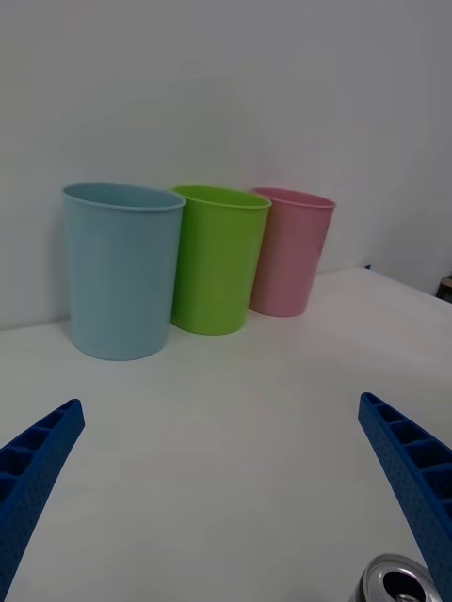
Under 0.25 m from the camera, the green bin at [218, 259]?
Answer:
No
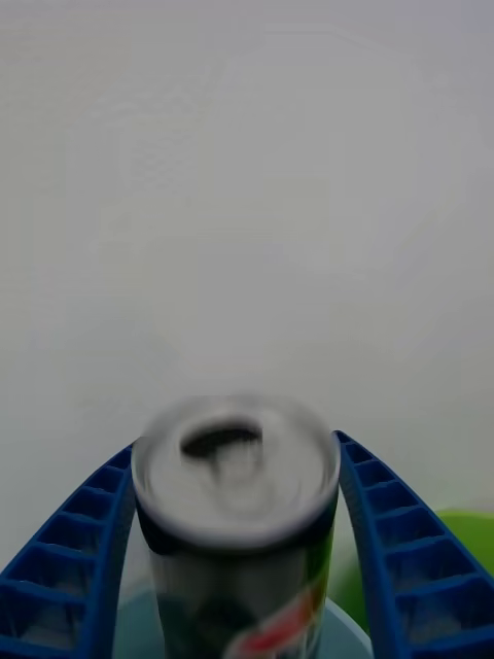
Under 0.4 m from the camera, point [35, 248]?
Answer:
Yes
